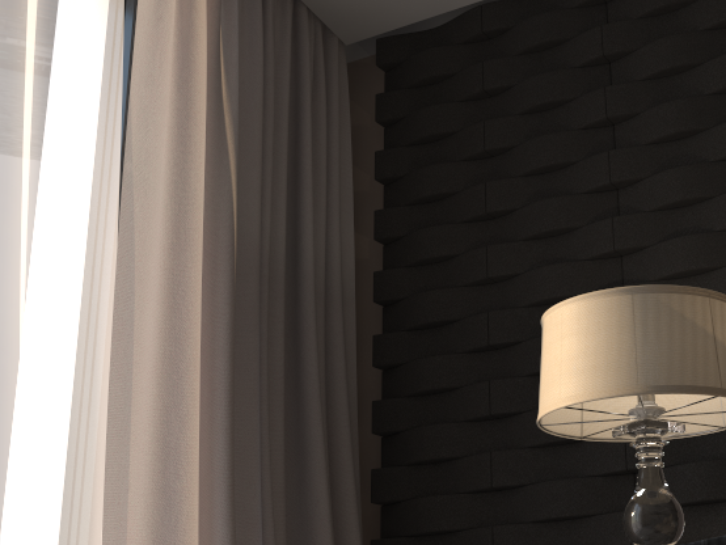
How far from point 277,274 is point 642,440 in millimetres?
1282

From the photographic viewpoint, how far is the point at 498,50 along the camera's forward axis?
3538 mm

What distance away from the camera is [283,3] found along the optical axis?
11.7 feet

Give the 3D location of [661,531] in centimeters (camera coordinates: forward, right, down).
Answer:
(222, 58, 51)

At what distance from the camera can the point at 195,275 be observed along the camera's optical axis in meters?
2.87

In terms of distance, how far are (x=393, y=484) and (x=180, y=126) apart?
3.70ft

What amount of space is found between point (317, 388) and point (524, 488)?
619mm

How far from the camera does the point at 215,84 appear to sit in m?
3.12

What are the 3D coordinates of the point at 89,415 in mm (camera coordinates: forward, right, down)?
(2584, -563, 304)

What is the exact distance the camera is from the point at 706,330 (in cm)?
221

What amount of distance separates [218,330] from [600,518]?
105 cm

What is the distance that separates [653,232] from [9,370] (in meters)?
1.59

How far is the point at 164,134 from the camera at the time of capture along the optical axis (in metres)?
2.96

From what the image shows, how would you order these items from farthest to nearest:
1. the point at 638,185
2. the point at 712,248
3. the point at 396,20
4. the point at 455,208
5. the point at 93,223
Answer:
the point at 396,20 > the point at 455,208 > the point at 638,185 > the point at 712,248 > the point at 93,223

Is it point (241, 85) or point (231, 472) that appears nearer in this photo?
point (231, 472)

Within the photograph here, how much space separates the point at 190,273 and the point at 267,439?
467mm

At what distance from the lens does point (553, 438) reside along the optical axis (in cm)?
300

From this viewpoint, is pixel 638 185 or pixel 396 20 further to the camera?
pixel 396 20

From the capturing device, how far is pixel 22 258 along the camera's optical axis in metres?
2.46

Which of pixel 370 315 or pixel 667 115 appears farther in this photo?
pixel 370 315

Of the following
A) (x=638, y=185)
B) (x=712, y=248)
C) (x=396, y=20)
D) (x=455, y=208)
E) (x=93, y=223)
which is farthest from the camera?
(x=396, y=20)

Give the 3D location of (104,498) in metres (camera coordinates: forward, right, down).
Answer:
(2.56, -0.53, 0.48)

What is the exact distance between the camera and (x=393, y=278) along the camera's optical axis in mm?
3497
